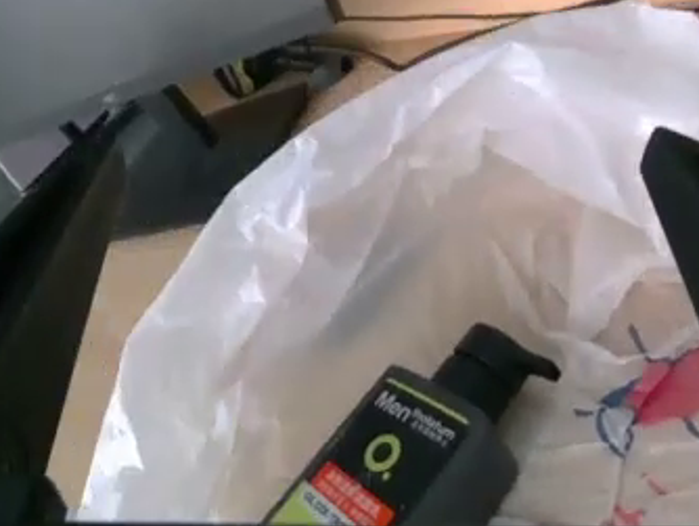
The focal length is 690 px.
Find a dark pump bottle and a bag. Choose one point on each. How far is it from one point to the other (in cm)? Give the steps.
Dark pump bottle: at (413, 466), depth ≈ 26.3 cm
Bag: at (446, 212), depth ≈ 28.6 cm
Gap in the image plane ≈ 9.8 cm
Depth gap = 28.6 - 26.3 = 2.3 cm
Total distance = √(gap in the image plane² + depth gap²) = √(9.8² + 2.3²) = 10.1 cm
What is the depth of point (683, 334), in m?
0.275
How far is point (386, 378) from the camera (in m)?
0.305
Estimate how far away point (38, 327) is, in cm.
8.6
